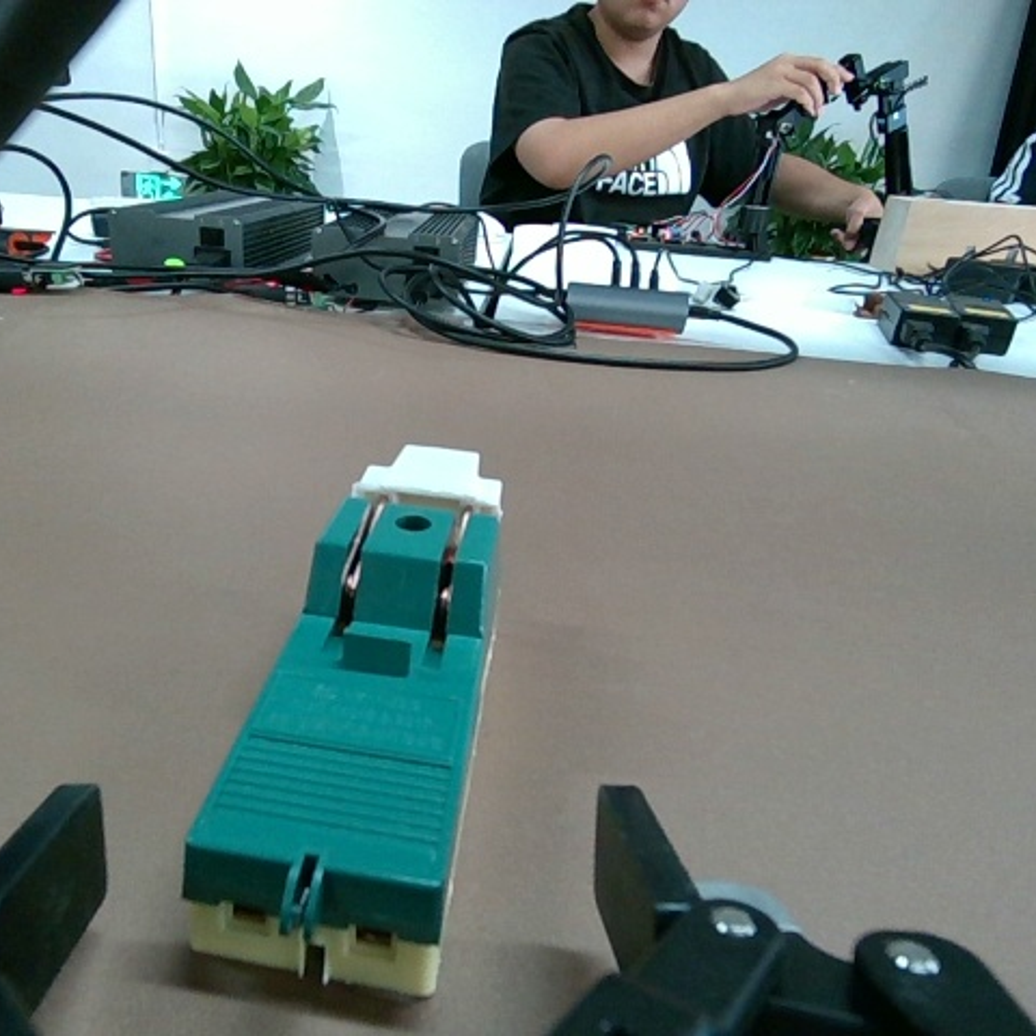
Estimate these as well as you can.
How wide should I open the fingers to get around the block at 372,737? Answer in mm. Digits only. 44
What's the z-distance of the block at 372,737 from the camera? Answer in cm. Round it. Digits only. 16
